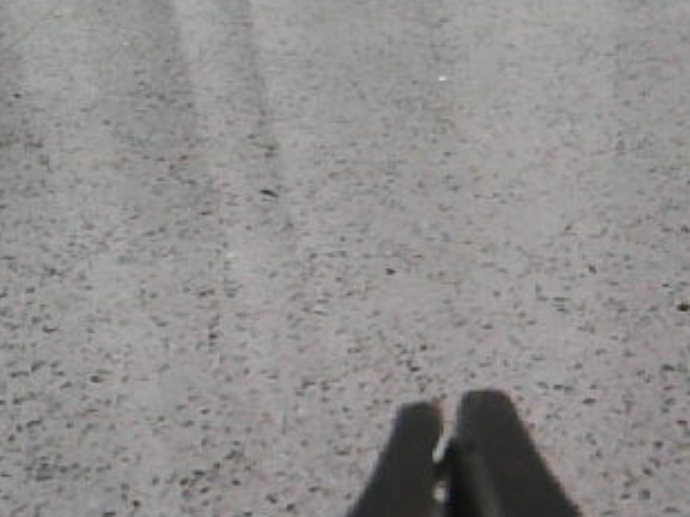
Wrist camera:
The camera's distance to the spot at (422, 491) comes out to 93 mm.
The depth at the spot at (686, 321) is 258 mm.
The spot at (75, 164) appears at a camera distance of 352 mm.
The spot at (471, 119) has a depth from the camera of 361 mm.
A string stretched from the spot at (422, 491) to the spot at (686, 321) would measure 181 mm.
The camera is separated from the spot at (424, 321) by 266 mm.
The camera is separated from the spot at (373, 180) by 329 mm.
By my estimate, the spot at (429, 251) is 293 mm from the camera.
